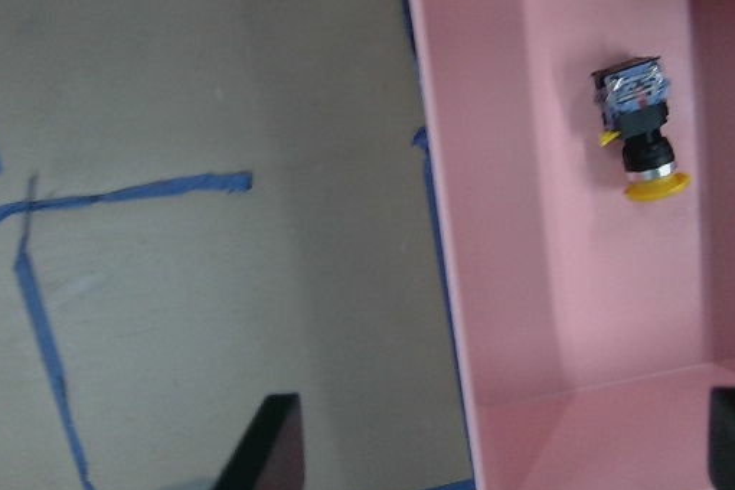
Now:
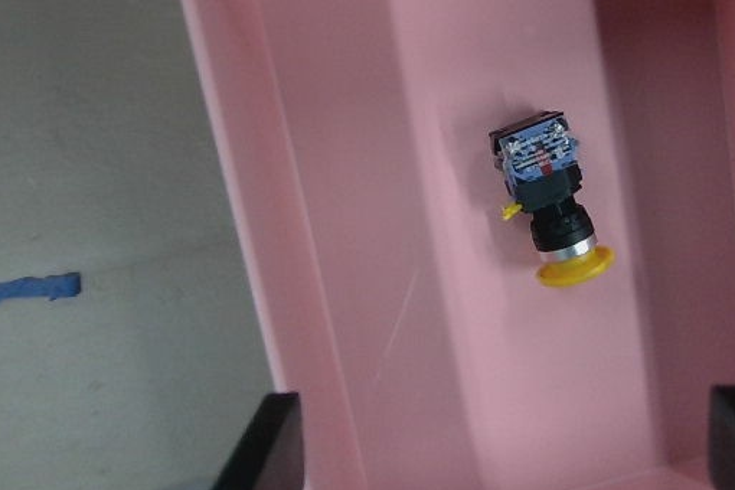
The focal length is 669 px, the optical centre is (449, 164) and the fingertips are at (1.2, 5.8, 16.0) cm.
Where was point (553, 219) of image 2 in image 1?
[644, 145]
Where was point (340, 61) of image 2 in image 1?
[476, 5]
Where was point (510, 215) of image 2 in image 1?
[607, 141]
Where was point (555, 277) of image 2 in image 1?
[639, 194]
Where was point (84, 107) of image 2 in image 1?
[264, 33]
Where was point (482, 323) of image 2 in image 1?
[572, 231]
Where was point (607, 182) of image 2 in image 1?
[685, 118]
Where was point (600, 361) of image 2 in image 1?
[666, 268]
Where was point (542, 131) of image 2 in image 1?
[641, 72]
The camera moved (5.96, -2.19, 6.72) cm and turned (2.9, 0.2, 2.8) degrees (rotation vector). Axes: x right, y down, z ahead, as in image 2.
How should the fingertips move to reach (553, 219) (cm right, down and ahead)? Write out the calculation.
In image 1: (644, 145)
Lens distortion: small
Corrected for the turn = (644, 145) rotated by (-2.9, -0.2, -2.8) degrees = (641, 169)
Shift in x = 641 - 553 = 88 px
Pixels from centre = 641 - 449 = 192 px
Depth = (focal length × move right - pixels from centre × move ahead) / shift = (669 × 5.96 - 192 × 6.72) / 88 = (3987.24 - 1290.24) / 88 = 2697 / 88 = 30.6 cm
Right of the camera = (x - centre x) × depth / focal length = (553 - 449) × 30.6 / 669 = 4.8 cm
Down from the camera = (y - centre y) × depth / focal length = (219 - 164) × 30.6 / 669 = 2.5 cm
From the fingertips = (right, down, depth) - fingertips = (4.8, 2.5, 30.6) - (1.2, 5.8, 16.0) = (3.6, -3.3, 14.6) cm
Between the fingers? no
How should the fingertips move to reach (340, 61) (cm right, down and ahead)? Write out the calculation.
In image 1: (476, 5)
Lens distortion: small
Corrected for the turn = (476, 5) rotated by (-2.9, -0.2, -2.8) degrees = (466, 39)
Shift in x = 466 - 340 = 126 px
Pixels from centre = 466 - 449 = 17 px
Depth = (focal length × move right - pixels from centre × move ahead) / shift = (669 × 5.96 - 17 × 6.72) / 126 = (3987.24 - 114.24) / 126 = 3873 / 126 = 30.7 cm
Right of the camera = (x - centre x) × depth / focal length = (340 - 449) × 30.7 / 669 = -5.0 cm
Down from the camera = (y - centre y) × depth / focal length = (61 - 164) × 30.7 / 669 = -4.7 cm
From the fingertips = (right, down, depth) - fingertips = (-5.0, -4.7, 30.7) - (1.2, 5.8, 16.0) = (-6.2, -10.5, 14.7) cm
Between the fingers? no
